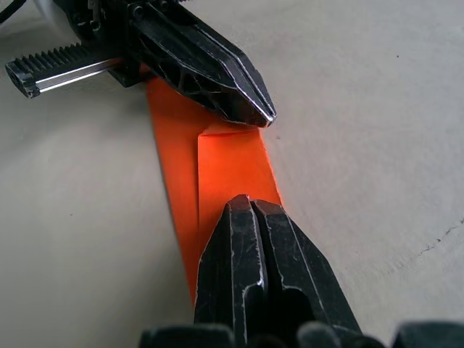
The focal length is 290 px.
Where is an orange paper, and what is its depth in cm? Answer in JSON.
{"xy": [213, 159], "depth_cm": 11.9}
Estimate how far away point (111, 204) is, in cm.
11.4
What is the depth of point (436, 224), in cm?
9.8
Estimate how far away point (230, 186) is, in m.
0.112
